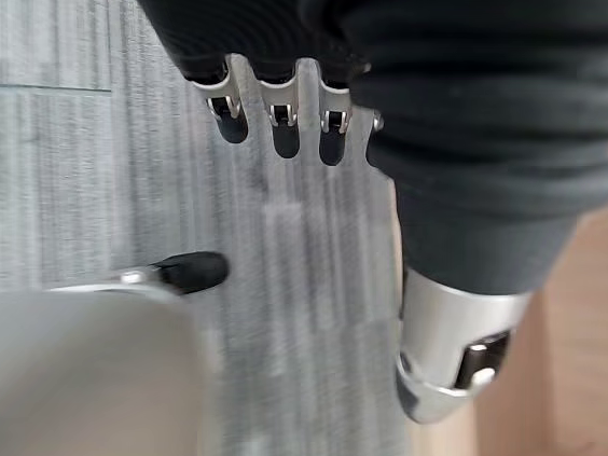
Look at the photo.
<question>Is the spot at pixel (301, 228) more in the foreground than the spot at pixel (414, 357)?
[A] No
[B] Yes</question>
<answer>[A] No</answer>
<question>camera to the spot at pixel (262, 410) distance pls
[A] 58.4 cm
[B] 94.0 cm</question>
<answer>[A] 58.4 cm</answer>
<question>What depth does the camera see the spot at pixel (368, 277) at?
[A] 225.8 cm
[B] 67.3 cm
[C] 123.3 cm
[D] 36.8 cm</question>
<answer>[B] 67.3 cm</answer>
<question>Checking: how far is the spot at pixel (605, 167) from my camera right now?
[A] 4.9 cm
[B] 2.7 cm</question>
<answer>[A] 4.9 cm</answer>
<question>At what distance from the camera does the spot at pixel (231, 452) appear?
[A] 87.4 cm
[B] 56.2 cm
[C] 135.9 cm</question>
<answer>[B] 56.2 cm</answer>
<question>What's the camera's distance to the spot at pixel (261, 315)?
[A] 148.5 cm
[B] 59.9 cm
[C] 94.3 cm
[D] 233.7 cm</question>
<answer>[B] 59.9 cm</answer>
<question>How far do you reckon the spot at pixel (368, 277) is from the spot at pixel (301, 228)?
[A] 24.8 cm
[B] 17.0 cm</question>
<answer>[B] 17.0 cm</answer>
